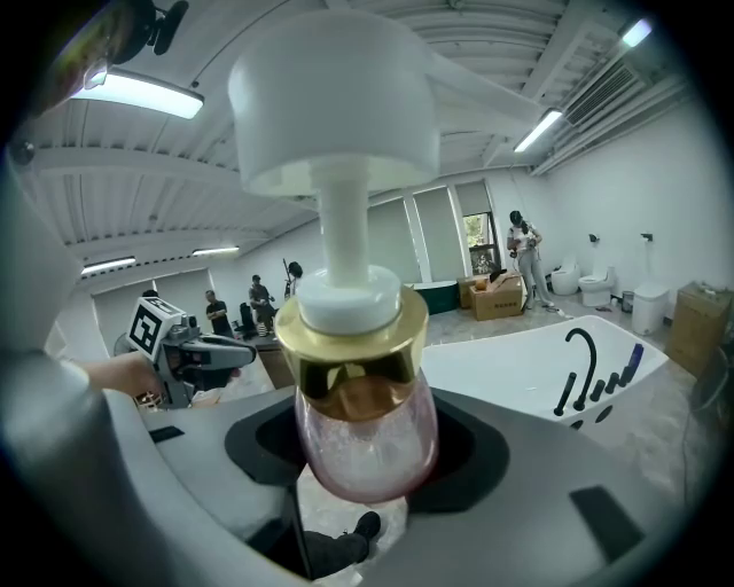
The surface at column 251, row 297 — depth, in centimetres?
I'd estimate 339.4 centimetres.
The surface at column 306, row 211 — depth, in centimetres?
I'd estimate 380.1 centimetres.
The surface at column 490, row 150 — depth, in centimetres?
I'd estimate 223.8 centimetres.
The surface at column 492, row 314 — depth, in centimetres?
I'd estimate 246.0 centimetres.
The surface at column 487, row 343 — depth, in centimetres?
I'd estimate 106.2 centimetres.
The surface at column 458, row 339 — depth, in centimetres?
I'd estimate 224.8 centimetres.
